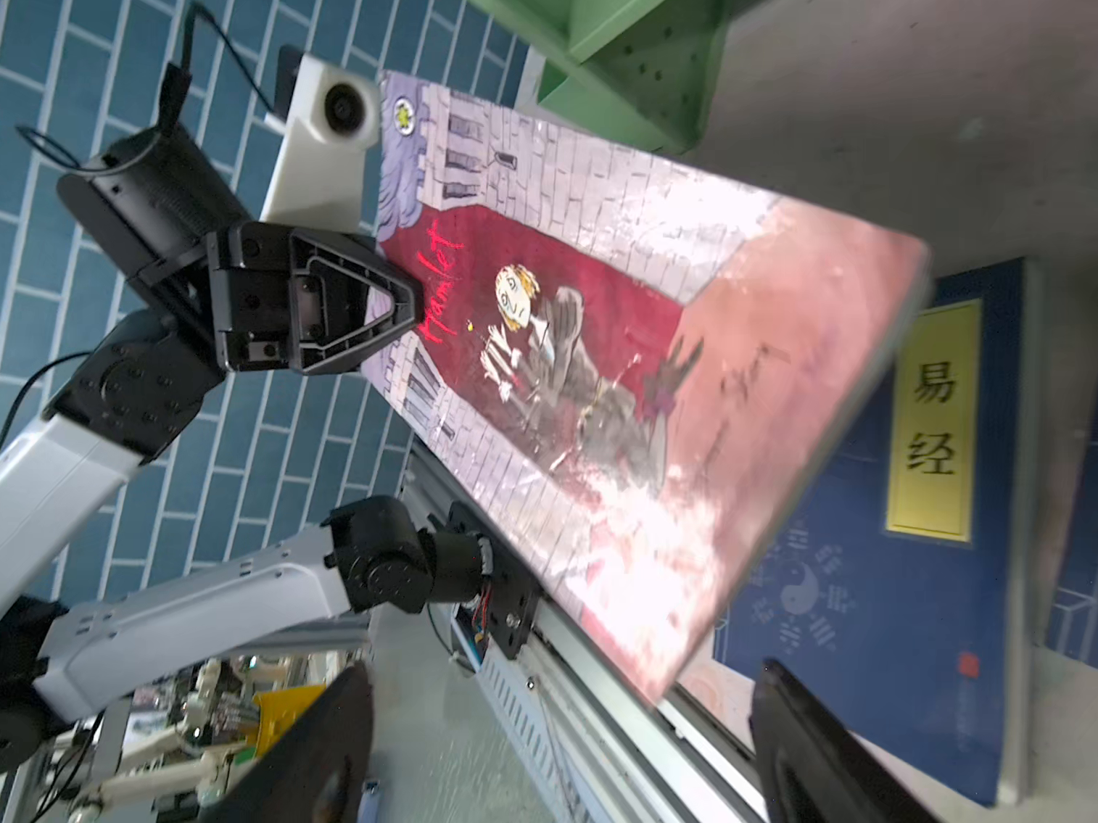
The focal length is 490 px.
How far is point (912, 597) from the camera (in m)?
0.197
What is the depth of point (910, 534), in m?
0.203
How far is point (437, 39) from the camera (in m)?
0.669
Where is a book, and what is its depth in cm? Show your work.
Position in the image: (640, 362)
Edge pixels: (531, 569), (662, 159)
Apparent span = sqrt((662 - 531)**2 + (569 - 159)**2) = 430 px
Actual span ~ 12.1 cm
Distance = focal length * actual span / apparent span = 490 * 12.1 / 430 = 13.8 cm
